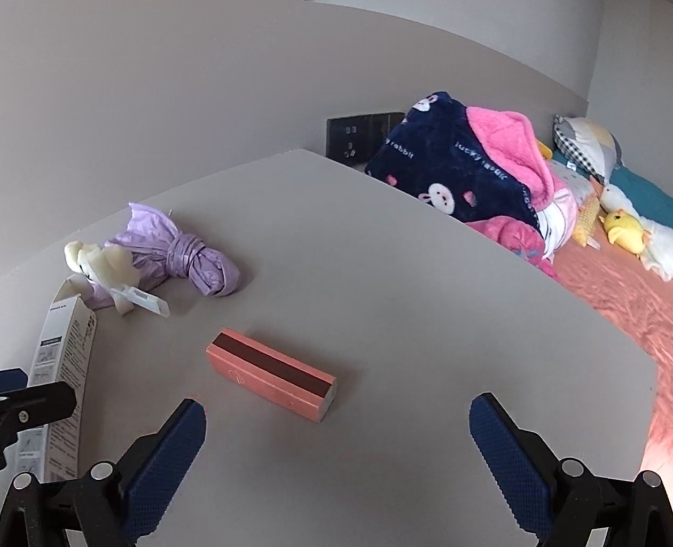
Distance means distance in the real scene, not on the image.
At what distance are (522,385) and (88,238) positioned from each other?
39.5cm

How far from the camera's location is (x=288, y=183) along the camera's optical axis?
348 mm

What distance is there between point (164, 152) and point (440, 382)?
351 millimetres

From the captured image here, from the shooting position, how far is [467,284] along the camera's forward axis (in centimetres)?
23.0

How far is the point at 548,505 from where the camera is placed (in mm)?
49

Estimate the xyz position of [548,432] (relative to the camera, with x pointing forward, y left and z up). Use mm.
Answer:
(139, -120, -85)

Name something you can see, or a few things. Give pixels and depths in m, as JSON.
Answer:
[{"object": "pink box", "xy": [273, 375], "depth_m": 0.144}, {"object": "table", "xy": [390, 297], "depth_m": 0.216}]

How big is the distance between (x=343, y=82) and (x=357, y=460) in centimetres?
46.7

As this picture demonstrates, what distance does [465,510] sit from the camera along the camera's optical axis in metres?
0.112

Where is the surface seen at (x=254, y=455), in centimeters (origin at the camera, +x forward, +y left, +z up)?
(13.1, 3.8, -8.3)

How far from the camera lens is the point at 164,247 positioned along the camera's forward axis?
210 millimetres

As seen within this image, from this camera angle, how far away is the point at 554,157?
1.362m

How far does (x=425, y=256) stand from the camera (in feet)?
0.831

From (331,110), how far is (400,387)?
16.10 inches

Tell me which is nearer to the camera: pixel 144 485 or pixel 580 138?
pixel 144 485

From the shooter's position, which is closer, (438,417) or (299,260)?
(438,417)

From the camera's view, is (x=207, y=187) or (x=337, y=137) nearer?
(x=207, y=187)

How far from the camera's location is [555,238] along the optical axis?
1.887 ft
